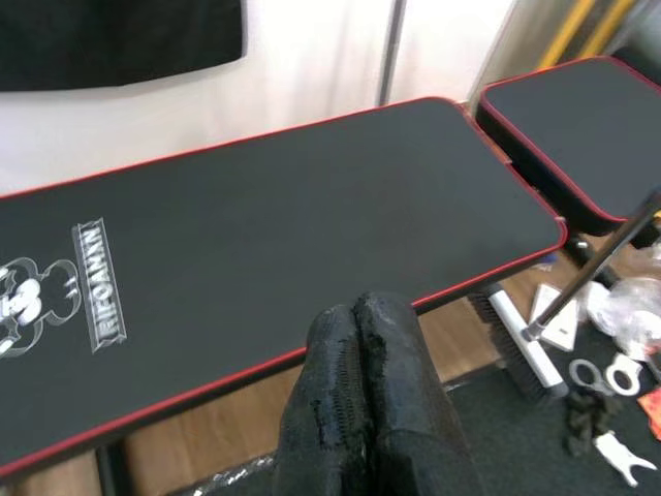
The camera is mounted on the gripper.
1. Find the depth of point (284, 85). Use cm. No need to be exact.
98cm
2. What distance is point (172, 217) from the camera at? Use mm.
450mm
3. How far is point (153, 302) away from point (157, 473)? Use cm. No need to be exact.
48cm
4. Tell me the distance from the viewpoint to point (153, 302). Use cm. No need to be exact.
40cm
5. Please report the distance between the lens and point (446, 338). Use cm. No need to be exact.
87cm
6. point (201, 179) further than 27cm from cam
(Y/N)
Y
